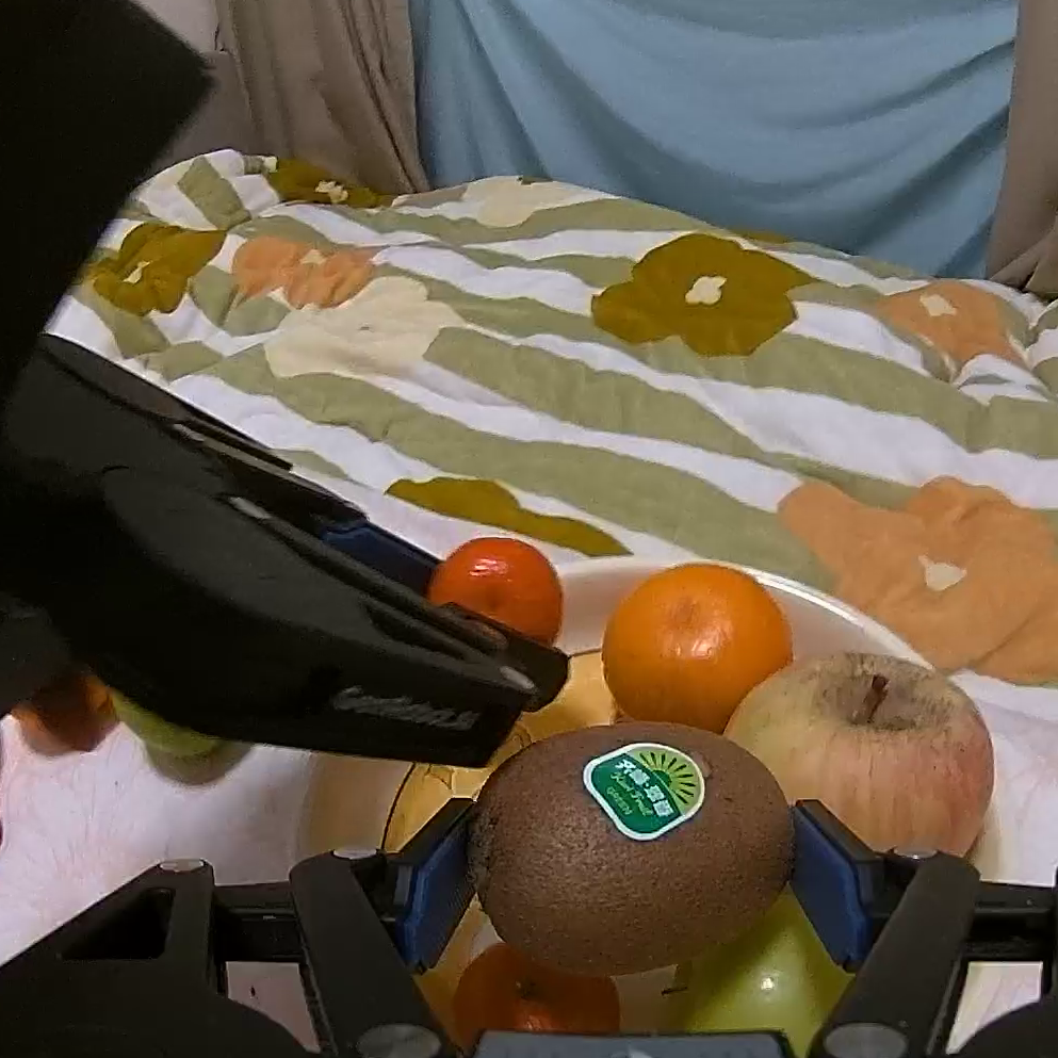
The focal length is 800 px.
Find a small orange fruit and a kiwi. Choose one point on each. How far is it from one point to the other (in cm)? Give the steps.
Small orange fruit: at (501, 580), depth ≈ 20.3 cm
Kiwi: at (602, 901), depth ≈ 11.6 cm
Difference across the image ≈ 6.1 cm
Depth difference = 20.3 − 11.6 = 8.7 cm
Total distance = √(difference across the image² + depth difference²) = √(6.1² + 8.7²) = 10.6 cm
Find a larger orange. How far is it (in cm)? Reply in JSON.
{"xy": [697, 637], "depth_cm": 23.3}
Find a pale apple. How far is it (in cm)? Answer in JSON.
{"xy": [874, 737], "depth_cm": 17.9}
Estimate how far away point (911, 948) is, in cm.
7.4
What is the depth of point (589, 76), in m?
1.227
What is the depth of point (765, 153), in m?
1.220
